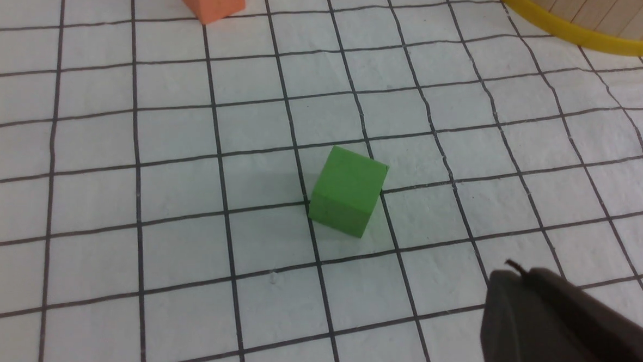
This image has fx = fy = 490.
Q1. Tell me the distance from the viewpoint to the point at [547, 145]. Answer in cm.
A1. Somewhere near 34.3 cm.

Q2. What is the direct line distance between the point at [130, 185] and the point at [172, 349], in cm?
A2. Roughly 10.0 cm.

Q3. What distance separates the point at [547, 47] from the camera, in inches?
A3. 15.4 in from the camera.

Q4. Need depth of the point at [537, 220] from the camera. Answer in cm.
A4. Looks like 31.2 cm.

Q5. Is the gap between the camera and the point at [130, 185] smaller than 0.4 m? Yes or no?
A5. yes

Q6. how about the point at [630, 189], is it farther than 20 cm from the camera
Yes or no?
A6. yes

